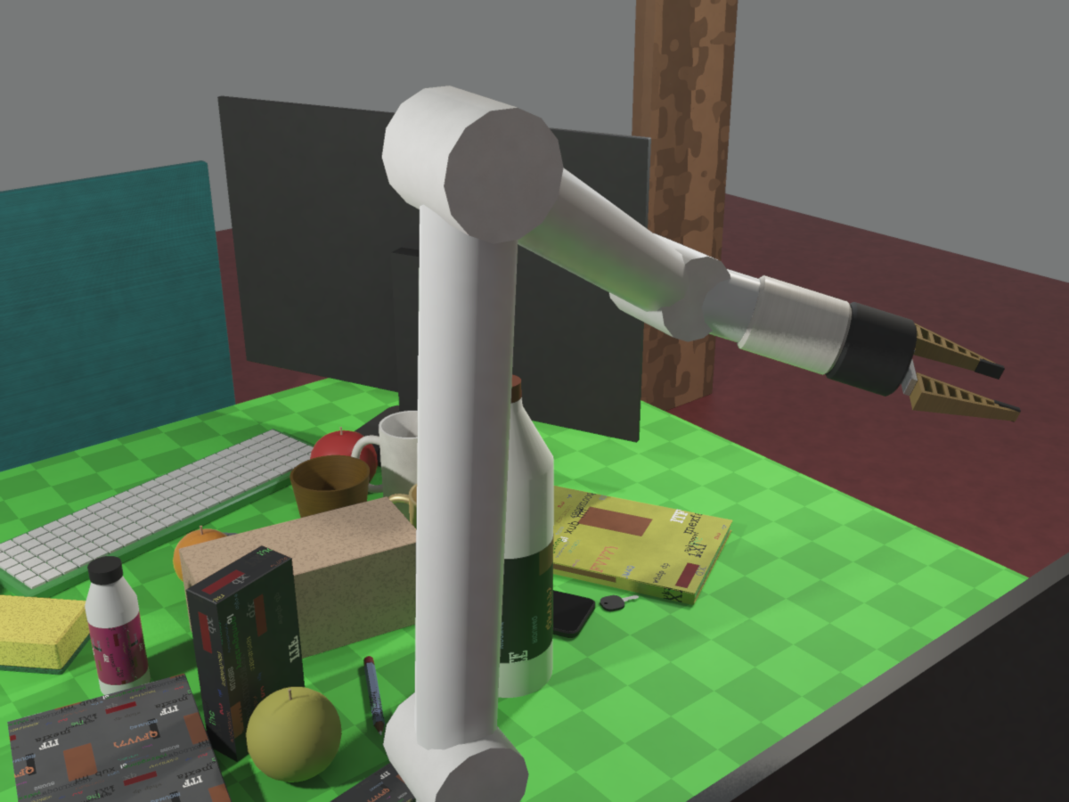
(1) How far from the surface at (270, 281) is the bottle near (115, 627)? (Unit: metres) Just the number.
Solution: 0.65
(2) How far from the book near (635, 544) is the pencil near (374, 694)? (Unit: metres) Just the number.
Solution: 0.37
(3) How far from the keyboard near (149, 514) is the surface at (116, 457)? (Unit: metres) Just the number.
Solution: 0.21
(4) How far from the surface at (444, 160) is the surface at (443, 664)? (Unit: metres) Just the number.
Solution: 0.33
(5) How far from the surface at (945, 689) is the surface at (858, 289)? (Unit: metres) Just the number.
Solution: 4.25
(6) Which object, the book near (635, 544) or the pencil near (374, 694), has more distance to the camera?
Solution: book
(7) What's the distance to the surface at (444, 160) from the camera position? (Unit: metres) Just the number.
Solution: 0.61
(8) Along the viewing direction, how far away is the keyboard near (149, 514)? (Unit: metres) Just the number.
Solution: 1.42
